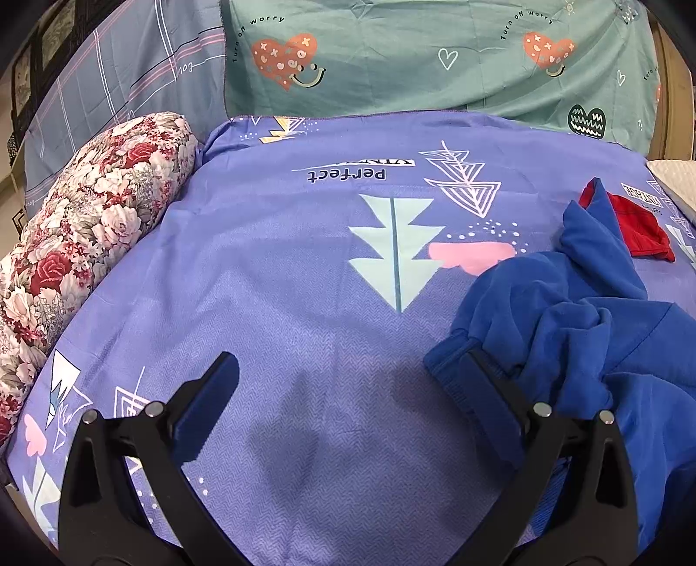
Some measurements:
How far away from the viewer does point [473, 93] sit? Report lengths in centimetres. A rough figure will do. 41 centimetres
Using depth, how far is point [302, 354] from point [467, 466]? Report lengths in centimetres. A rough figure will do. 13 centimetres
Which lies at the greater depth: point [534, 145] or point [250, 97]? Point [250, 97]
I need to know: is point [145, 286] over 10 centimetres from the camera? Yes
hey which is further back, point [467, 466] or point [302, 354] Point [302, 354]
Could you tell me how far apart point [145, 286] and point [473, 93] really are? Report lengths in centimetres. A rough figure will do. 66 centimetres
